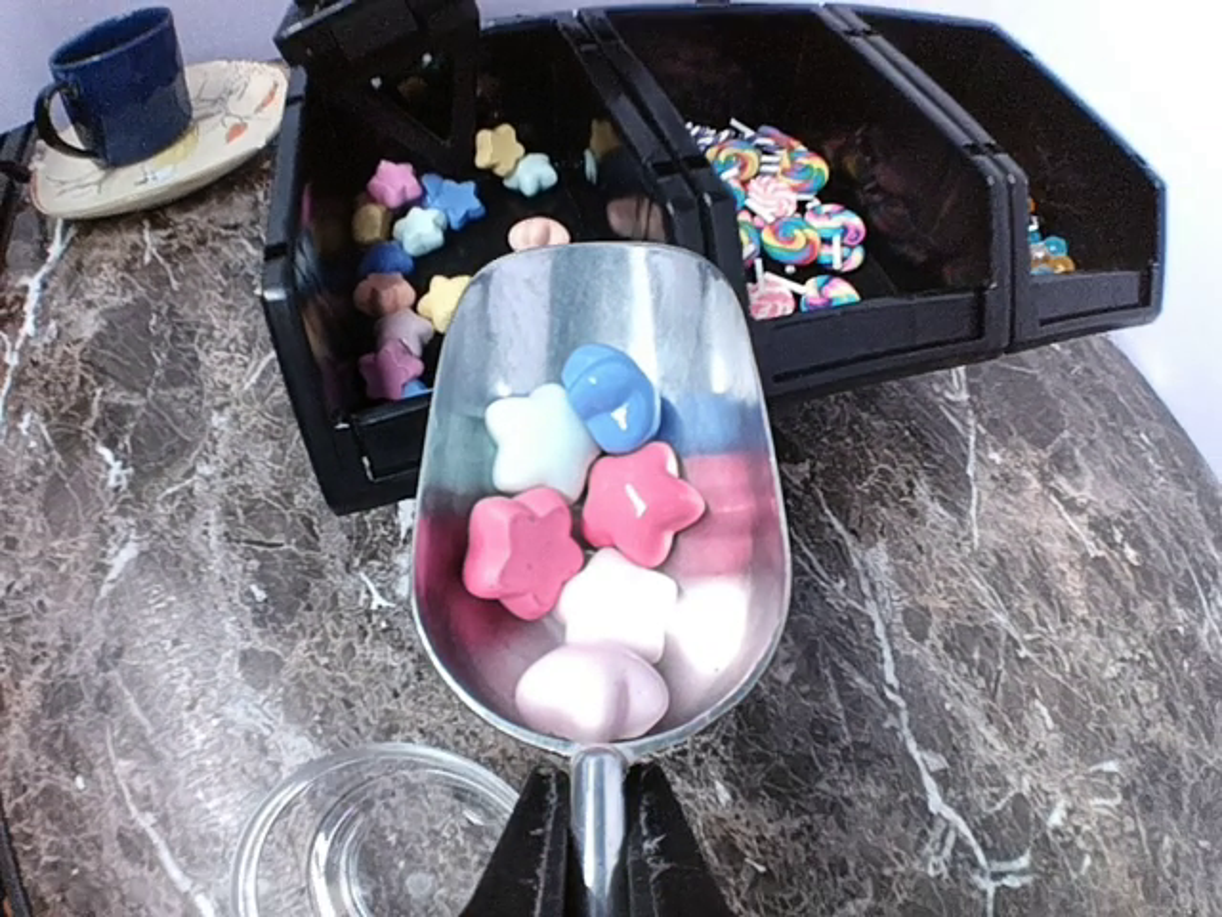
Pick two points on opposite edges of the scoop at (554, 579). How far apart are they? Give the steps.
Real size ~ 5.9 cm
Opposite edges: (415, 579), (789, 579)
Size in the image = 789 - 415 = 374 px
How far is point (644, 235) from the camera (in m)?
0.194
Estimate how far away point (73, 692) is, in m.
0.182
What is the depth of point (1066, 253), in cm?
26.1
